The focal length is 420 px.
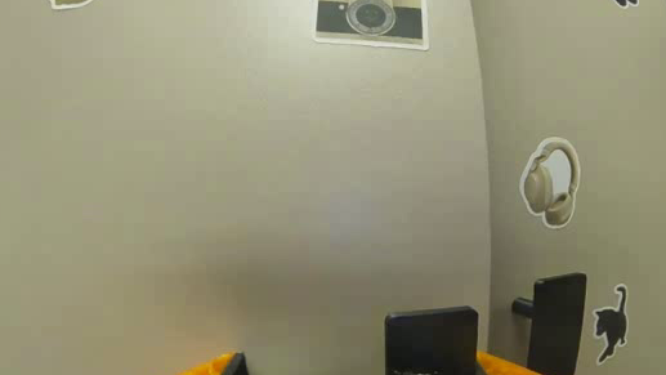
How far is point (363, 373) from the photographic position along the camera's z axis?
134mm

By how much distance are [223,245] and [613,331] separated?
0.225 m

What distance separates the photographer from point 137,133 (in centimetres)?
13.8

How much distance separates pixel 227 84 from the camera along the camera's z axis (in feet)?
0.466

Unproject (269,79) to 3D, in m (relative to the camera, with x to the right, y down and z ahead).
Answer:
(-0.023, -0.044, 0.144)

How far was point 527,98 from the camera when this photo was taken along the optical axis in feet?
0.646

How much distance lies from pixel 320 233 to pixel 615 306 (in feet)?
0.618

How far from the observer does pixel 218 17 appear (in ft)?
0.475

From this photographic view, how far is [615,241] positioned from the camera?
0.196 m

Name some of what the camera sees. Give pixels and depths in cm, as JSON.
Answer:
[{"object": "cabinet", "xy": [222, 197], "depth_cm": 13.8}]

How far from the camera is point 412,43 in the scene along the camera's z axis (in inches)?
5.90

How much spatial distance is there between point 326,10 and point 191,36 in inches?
2.13

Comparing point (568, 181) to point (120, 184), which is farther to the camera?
point (568, 181)

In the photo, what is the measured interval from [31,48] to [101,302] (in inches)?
5.01

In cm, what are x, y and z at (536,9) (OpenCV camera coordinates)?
(12.2, -12.1, 20.5)

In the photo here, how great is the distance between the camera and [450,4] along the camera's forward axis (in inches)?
6.06

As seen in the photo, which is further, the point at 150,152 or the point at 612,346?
the point at 612,346
